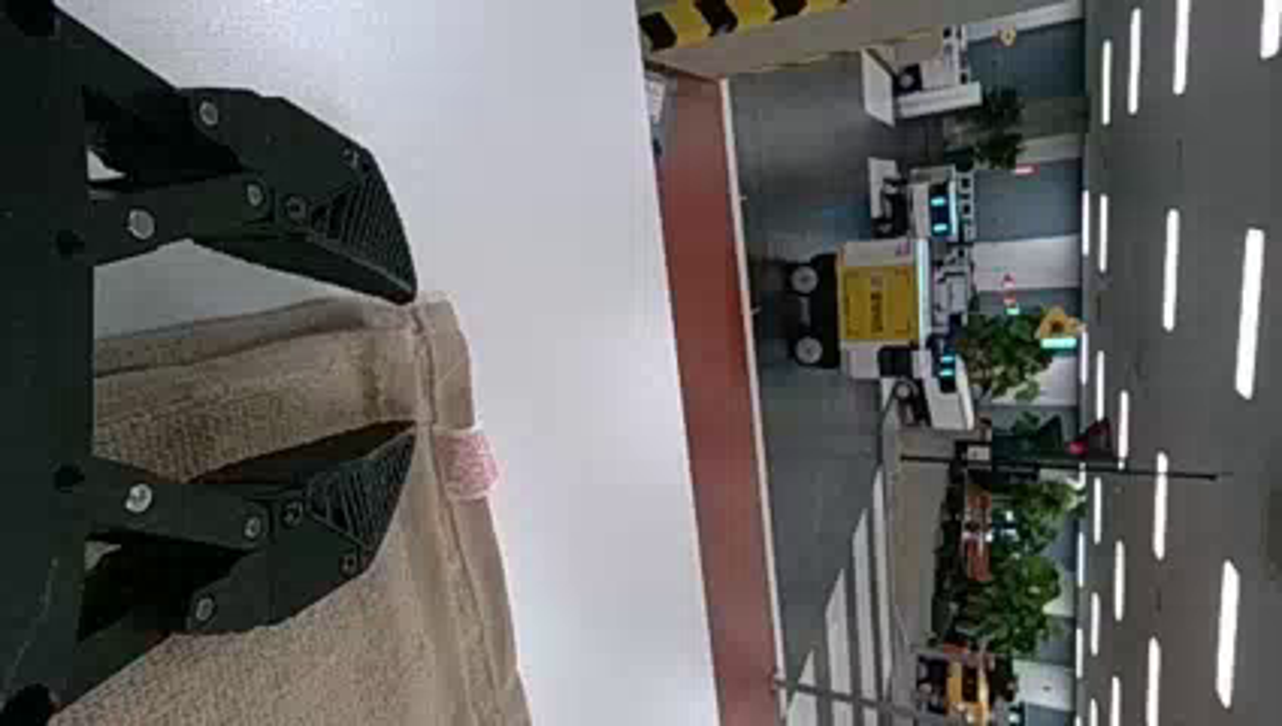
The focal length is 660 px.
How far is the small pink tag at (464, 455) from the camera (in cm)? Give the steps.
Real size ≈ 2.5 cm
Edges: (458, 431), (477, 498)
Size in pixels = √((477 - 458)² + (498 - 431)²) = 70 px
Depth = focal length · real size / size in pixels = 660 · 2.5 / 70 = 23.6 cm
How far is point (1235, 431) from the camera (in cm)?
504.1
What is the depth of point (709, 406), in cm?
262.7
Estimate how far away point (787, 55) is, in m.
2.30
